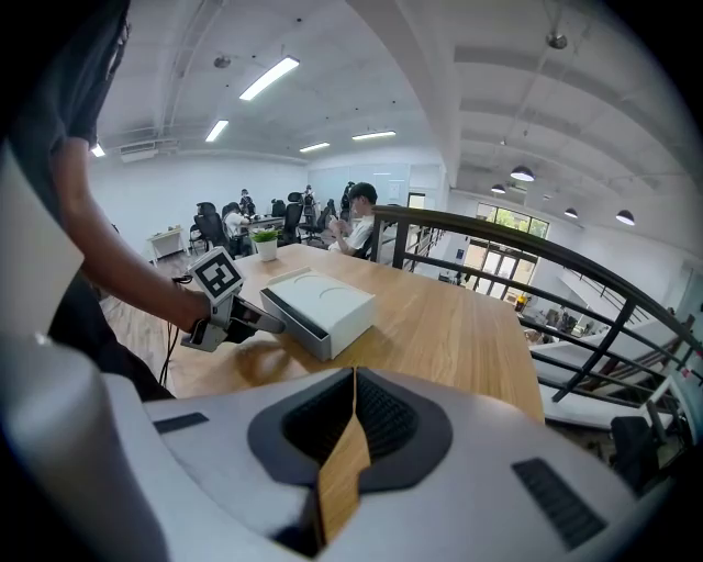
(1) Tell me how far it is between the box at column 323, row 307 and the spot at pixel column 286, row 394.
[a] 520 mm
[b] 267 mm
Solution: b
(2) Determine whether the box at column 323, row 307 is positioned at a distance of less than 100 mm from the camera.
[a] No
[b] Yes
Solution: a
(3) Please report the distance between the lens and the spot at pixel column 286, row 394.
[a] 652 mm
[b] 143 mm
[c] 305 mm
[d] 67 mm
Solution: d
